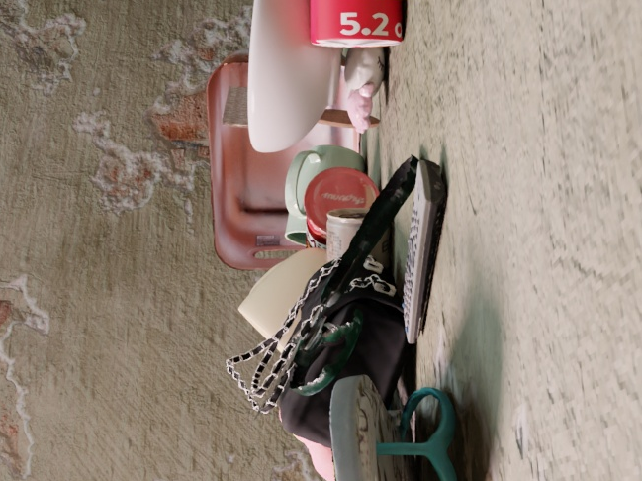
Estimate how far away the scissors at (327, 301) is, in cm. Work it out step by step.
Opposite edges: (418, 161), (231, 375)
Physical size across the view: about 16.5 cm
Size in the image = sqrt((418 - 231)^2 + (375 - 161)^2) = 284 px
Focal length: about 910 px
Distance from the camera = focal length * physical size / size in the image = 910 * 16.5 / 284 = 52.9 cm
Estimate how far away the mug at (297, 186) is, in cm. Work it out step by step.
Opposite edges: (354, 151), (285, 237)
Physical size across the view: about 12.0 cm
Size in the image = sqrt((354 - 285)^2 + (237 - 151)^2) = 110 px
Distance from the camera = focal length * physical size / size in the image = 910 * 12.0 / 110 = 99.3 cm
